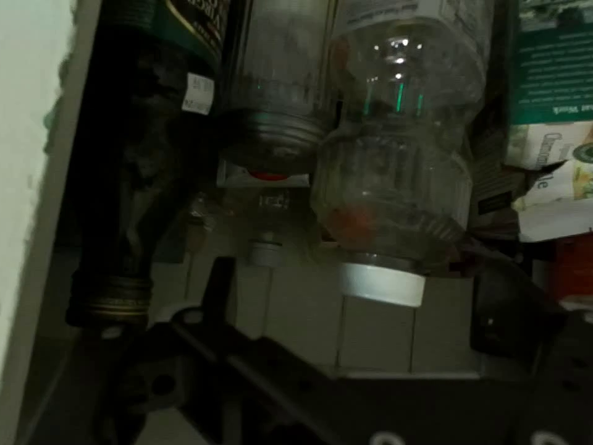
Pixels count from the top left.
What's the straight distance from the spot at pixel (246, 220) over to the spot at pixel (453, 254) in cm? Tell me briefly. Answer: Best guess: 18.8 centimeters.
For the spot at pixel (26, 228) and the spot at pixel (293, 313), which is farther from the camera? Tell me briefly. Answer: Probably the spot at pixel (293, 313).
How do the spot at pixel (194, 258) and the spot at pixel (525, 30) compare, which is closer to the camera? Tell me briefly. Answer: The spot at pixel (525, 30) is closer to the camera.
